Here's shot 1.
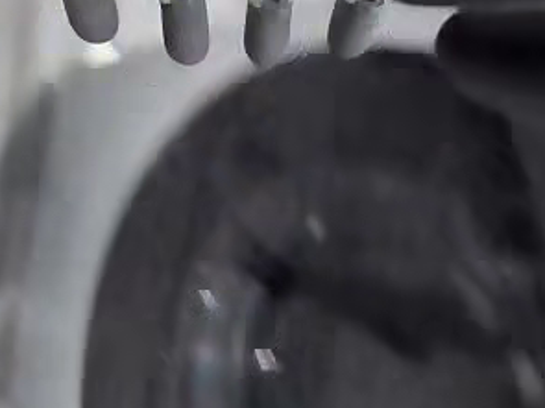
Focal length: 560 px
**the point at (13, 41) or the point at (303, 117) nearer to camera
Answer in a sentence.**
It looks like the point at (303, 117) is nearer.

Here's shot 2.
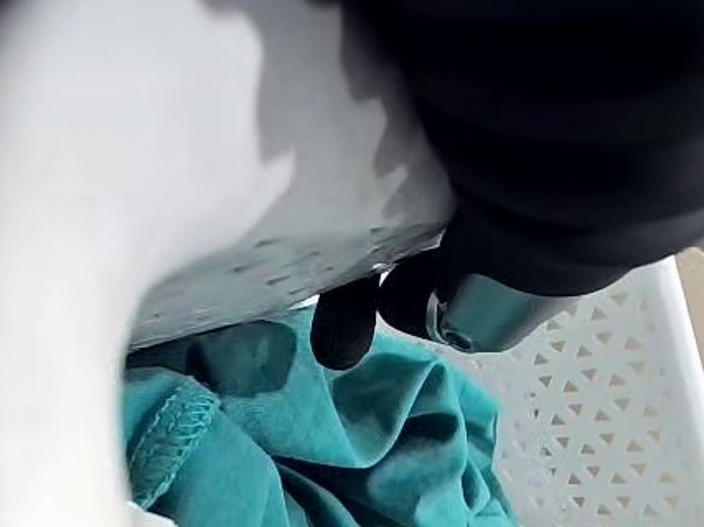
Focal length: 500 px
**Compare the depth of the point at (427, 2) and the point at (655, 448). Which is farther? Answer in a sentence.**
My answer is the point at (655, 448).

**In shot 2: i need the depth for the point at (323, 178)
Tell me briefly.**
6.1 centimetres from the camera.

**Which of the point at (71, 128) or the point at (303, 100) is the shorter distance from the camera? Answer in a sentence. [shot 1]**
The point at (303, 100) is closer to the camera.

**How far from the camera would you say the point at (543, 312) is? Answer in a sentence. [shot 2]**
The camera is 8.4 centimetres from the point at (543, 312).

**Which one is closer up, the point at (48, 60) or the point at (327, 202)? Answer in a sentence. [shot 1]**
The point at (327, 202) is nearer.

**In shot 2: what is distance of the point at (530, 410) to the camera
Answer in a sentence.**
The camera is 22.0 centimetres from the point at (530, 410).

